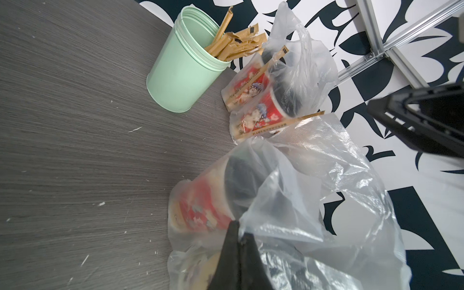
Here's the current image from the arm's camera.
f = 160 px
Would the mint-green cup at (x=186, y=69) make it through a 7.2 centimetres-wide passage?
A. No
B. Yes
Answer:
A
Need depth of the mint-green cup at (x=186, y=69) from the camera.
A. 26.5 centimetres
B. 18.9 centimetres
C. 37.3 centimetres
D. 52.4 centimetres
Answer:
A
